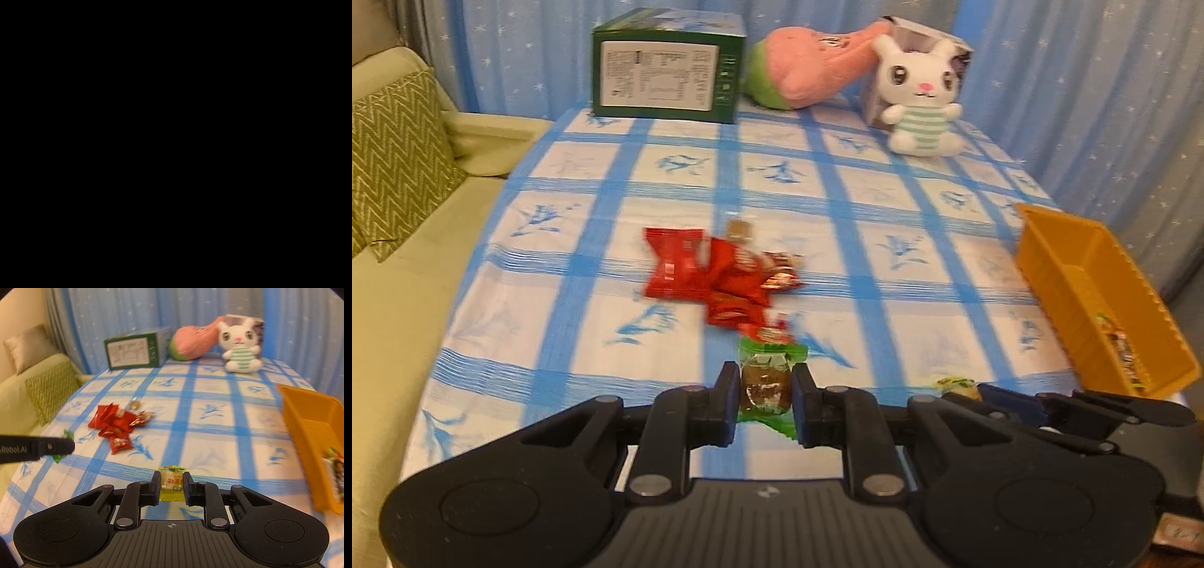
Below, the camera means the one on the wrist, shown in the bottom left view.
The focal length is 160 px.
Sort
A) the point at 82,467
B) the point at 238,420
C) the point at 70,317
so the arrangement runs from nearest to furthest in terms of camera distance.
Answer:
the point at 82,467
the point at 238,420
the point at 70,317

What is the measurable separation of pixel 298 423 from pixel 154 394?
31.6 cm

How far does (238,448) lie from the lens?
0.25 meters

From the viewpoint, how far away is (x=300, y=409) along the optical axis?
270 mm

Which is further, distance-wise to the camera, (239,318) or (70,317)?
(70,317)

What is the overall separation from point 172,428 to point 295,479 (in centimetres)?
23.2

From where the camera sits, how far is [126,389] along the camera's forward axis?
1.361 ft

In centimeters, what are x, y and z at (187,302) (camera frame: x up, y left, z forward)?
(66.4, -7.8, 58.9)

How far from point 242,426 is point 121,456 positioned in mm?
223

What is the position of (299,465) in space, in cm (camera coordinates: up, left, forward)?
(-4.7, -21.4, 20.3)

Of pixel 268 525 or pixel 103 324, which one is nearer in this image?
pixel 268 525

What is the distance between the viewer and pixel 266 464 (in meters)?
0.22

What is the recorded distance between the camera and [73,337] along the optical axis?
96.8 centimetres

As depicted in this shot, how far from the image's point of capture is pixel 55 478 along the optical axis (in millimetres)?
225

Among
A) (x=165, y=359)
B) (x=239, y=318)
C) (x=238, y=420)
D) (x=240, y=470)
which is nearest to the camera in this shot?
(x=240, y=470)

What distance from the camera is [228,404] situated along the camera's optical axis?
331 millimetres

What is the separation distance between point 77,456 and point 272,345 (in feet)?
2.88

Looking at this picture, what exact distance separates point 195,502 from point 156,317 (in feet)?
3.03

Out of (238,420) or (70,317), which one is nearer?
(238,420)

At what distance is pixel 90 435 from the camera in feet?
0.98

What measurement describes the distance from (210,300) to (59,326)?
122.4cm

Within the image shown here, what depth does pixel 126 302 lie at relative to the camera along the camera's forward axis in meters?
0.67

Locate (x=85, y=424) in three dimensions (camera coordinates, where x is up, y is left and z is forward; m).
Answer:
(0.029, 0.194, 0.327)
